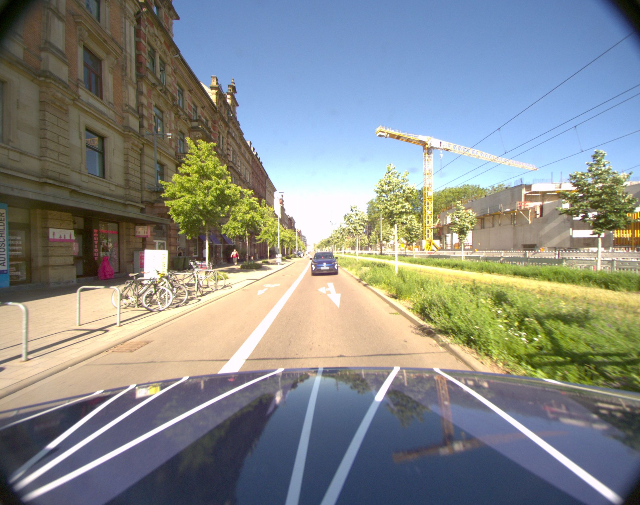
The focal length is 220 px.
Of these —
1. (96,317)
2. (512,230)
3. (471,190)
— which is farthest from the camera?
(471,190)

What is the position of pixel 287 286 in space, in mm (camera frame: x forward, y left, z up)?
(11385, 1692, -1576)

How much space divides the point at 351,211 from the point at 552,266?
14472mm

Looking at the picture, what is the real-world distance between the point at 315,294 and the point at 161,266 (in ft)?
19.3

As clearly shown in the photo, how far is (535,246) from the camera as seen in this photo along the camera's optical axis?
32.9m

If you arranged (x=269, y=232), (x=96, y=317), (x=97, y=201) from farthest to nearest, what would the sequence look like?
1. (x=269, y=232)
2. (x=97, y=201)
3. (x=96, y=317)

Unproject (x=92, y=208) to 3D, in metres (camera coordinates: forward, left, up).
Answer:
(9.04, 9.22, 1.87)

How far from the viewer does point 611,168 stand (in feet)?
35.2

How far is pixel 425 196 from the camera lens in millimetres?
73559

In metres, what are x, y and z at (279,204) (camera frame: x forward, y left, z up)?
(75.28, 14.07, 16.81)

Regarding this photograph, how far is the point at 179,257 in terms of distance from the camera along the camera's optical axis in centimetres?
1659

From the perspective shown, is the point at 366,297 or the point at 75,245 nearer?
the point at 366,297

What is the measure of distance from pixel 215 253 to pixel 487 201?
44.7 m

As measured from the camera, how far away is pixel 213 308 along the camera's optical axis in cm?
719

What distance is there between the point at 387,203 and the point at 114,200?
14.3m

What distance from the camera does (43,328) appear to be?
16.4 ft

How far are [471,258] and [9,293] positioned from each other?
2854 cm

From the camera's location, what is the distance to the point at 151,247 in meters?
14.6

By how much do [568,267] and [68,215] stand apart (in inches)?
972

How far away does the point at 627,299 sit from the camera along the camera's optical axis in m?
7.49

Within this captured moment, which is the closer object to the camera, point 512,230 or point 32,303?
point 32,303

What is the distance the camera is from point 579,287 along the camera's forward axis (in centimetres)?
1006

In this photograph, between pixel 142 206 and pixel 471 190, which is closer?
pixel 142 206
